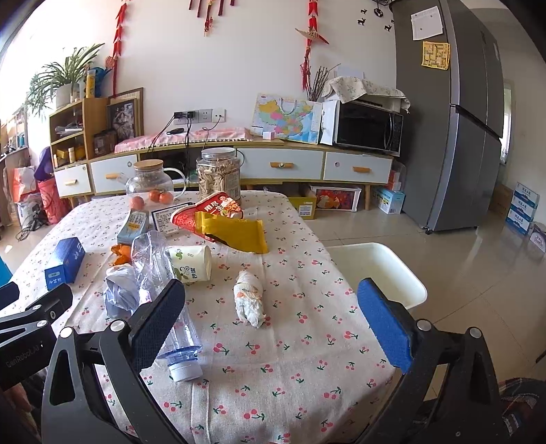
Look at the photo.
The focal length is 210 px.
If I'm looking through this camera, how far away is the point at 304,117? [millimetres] Roughly 1183mm.
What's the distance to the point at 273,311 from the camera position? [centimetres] The camera is 25.9cm from the point at 273,311.
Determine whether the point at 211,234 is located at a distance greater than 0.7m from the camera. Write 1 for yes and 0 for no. 0
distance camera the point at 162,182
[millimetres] That's 488mm.
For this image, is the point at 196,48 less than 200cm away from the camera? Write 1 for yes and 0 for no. 1
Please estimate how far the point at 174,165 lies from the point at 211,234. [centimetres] Around 95.2cm, point to point.
